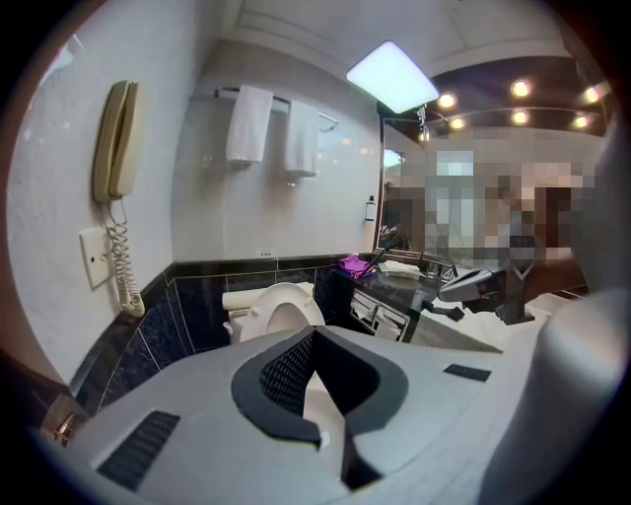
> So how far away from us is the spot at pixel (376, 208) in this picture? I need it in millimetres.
About 901 mm
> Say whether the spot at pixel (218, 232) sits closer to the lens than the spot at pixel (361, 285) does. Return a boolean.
True
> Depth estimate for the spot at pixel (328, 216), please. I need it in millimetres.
About 811 mm
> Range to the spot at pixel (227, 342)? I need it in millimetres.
About 655 mm
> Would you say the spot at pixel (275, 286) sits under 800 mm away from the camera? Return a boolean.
True
